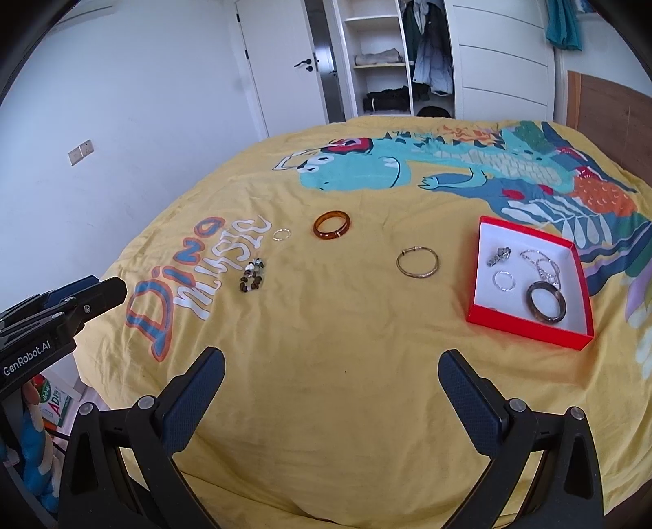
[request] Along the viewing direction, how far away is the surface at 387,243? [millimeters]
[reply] 427 millimeters.
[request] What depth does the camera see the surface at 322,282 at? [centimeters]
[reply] 38.6 centimeters.
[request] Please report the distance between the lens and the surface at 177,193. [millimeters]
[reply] 1503 millimeters.
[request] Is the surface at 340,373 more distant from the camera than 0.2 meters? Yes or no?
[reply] Yes.
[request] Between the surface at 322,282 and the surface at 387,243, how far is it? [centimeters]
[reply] 13.5 centimeters.
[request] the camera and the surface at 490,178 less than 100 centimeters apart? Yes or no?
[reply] Yes.
